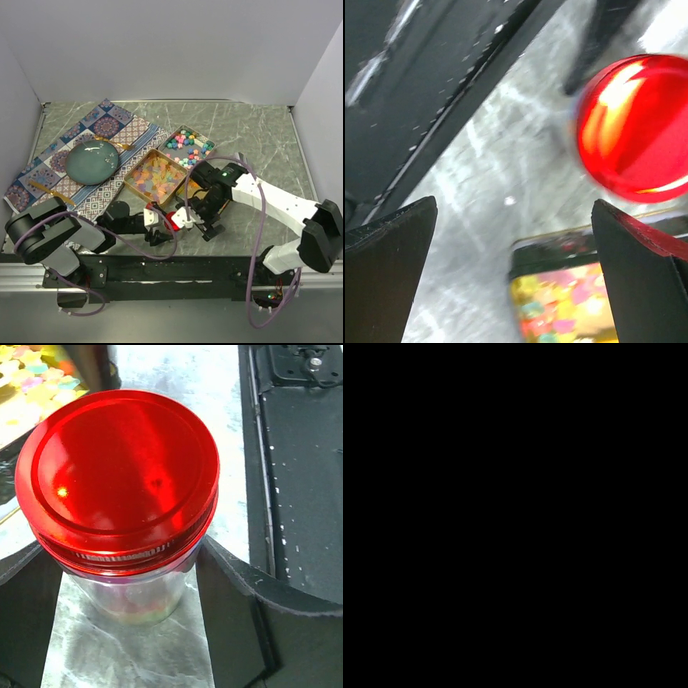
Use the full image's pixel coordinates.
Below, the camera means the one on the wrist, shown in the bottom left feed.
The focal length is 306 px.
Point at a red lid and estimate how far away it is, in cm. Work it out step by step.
Pixel: (121, 470)
Edges: (15, 482), (217, 482)
Apparent span = 217 - 15 = 202 px
Physical span ≈ 5.8 cm
Depth = focal length × physical span / apparent span = 306 × 5.8 / 202 = 8.8 cm
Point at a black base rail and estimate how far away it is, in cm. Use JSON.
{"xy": [316, 509], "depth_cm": 21.9}
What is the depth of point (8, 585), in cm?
8.6
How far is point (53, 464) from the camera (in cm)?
9.1
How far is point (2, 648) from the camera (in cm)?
8.3
